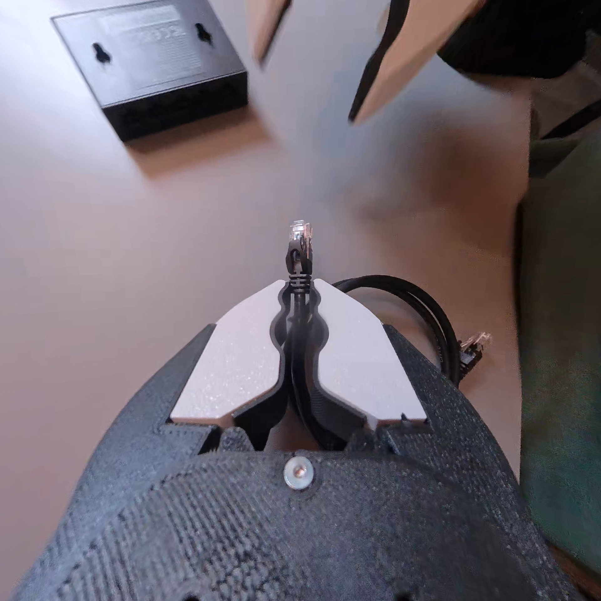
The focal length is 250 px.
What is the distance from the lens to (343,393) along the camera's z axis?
0.07m

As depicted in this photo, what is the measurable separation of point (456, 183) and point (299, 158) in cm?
13.0

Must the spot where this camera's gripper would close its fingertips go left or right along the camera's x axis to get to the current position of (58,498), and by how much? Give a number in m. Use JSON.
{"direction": "left", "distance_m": 0.117}

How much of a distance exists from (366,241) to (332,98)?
0.364 ft

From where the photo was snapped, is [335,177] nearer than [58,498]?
No

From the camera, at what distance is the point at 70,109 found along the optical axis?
145mm

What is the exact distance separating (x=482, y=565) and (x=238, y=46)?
10.45 inches

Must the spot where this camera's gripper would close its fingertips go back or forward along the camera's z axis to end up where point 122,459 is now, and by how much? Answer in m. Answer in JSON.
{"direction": "back", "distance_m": 0.089}

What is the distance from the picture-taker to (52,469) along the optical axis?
0.403 ft

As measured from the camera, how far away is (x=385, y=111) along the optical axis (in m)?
0.20

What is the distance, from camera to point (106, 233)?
0.14m

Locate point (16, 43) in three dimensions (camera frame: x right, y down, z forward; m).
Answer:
(-0.160, -0.145, 0.142)

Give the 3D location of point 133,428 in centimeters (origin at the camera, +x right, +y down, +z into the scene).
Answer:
(-4.0, 3.1, 6.1)

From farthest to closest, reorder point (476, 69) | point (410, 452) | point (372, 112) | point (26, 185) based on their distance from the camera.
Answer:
point (476, 69), point (26, 185), point (372, 112), point (410, 452)

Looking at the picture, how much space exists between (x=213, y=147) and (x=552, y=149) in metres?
0.30

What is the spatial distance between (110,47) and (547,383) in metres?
0.34

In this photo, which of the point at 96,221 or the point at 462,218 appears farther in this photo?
the point at 462,218

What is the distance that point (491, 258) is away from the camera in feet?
0.67

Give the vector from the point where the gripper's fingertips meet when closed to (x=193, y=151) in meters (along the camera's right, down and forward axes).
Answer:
(-0.067, -0.085, 0.014)

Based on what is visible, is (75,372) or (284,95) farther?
(284,95)

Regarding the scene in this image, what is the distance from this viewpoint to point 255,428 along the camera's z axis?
0.07 metres

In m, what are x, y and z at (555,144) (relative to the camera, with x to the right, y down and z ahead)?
(0.240, -0.147, 0.238)

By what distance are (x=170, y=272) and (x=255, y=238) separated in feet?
0.18

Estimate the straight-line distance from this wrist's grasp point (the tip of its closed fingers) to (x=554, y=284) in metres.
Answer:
0.19

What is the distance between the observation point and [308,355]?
15.5cm

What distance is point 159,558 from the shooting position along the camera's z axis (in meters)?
0.04

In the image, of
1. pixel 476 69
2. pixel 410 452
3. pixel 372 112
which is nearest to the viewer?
pixel 410 452
